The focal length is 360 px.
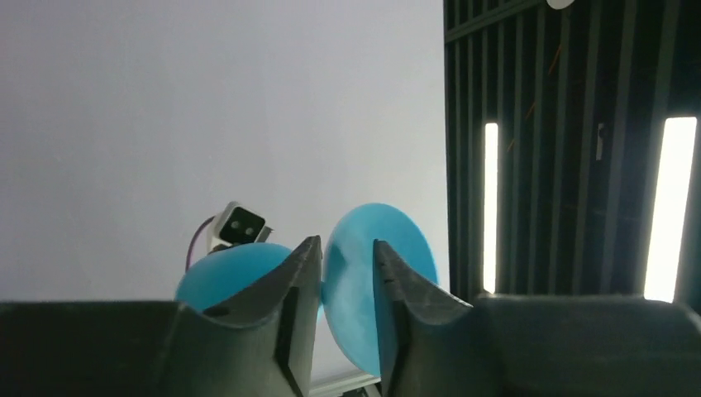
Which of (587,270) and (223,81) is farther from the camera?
(587,270)

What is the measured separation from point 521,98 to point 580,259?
0.94m

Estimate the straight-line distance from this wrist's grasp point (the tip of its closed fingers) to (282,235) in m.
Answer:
0.65

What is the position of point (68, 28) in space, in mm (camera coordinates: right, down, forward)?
(-478, -290, 599)

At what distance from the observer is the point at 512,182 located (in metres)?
2.20

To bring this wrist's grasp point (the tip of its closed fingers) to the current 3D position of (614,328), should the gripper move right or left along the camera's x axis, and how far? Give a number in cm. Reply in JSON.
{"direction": "right", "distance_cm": 2.8}

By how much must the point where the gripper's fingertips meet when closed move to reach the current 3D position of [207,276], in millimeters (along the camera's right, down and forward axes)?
(-92, 33, 86)

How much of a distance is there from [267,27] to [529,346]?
770 millimetres

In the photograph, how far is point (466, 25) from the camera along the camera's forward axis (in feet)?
7.90

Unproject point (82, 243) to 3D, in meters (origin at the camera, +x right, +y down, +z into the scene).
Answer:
(-0.501, 0.082, 0.661)

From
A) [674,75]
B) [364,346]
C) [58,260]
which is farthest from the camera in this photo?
[674,75]

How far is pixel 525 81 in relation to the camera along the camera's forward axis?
80.01 inches

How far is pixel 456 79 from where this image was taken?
2561 millimetres

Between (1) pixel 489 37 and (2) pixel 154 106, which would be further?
(1) pixel 489 37

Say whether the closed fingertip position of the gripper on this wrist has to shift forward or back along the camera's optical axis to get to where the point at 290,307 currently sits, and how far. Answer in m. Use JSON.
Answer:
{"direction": "back", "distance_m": 0.070}

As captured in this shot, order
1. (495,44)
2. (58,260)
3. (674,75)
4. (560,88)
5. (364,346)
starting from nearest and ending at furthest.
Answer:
(364,346), (58,260), (674,75), (560,88), (495,44)

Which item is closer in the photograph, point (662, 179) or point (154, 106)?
point (154, 106)

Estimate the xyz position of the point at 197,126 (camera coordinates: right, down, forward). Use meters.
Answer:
(-0.296, -0.140, 0.688)

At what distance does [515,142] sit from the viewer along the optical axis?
7.011 ft

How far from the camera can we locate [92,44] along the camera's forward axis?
0.61 metres

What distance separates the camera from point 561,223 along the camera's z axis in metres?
1.90

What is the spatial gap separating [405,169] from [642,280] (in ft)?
4.64

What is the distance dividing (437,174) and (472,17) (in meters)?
1.96

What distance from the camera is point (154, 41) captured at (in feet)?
2.10

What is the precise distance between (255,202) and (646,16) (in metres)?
1.75

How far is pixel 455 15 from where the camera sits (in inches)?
98.51

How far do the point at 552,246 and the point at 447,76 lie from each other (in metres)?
1.40
